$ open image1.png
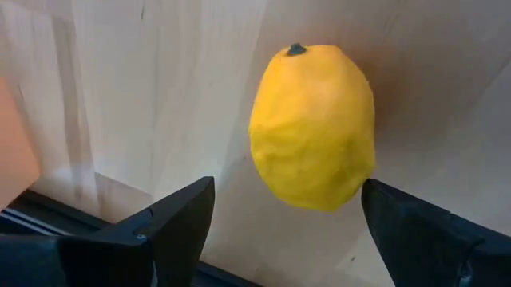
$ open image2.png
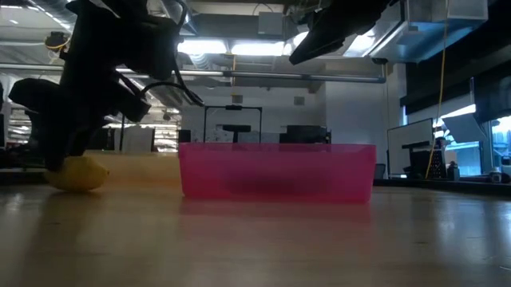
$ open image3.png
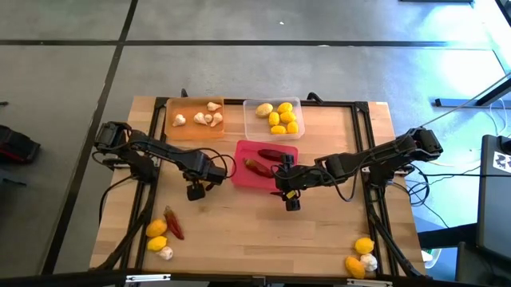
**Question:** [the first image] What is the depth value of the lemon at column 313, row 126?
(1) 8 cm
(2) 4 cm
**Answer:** (1) 8 cm

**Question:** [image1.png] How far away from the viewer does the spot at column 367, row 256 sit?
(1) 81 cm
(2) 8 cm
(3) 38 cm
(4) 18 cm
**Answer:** (4) 18 cm

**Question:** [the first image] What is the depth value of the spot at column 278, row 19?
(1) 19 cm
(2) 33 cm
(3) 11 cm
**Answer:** (3) 11 cm

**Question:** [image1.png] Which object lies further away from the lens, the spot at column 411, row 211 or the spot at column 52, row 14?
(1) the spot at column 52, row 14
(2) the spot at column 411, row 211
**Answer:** (1) the spot at column 52, row 14

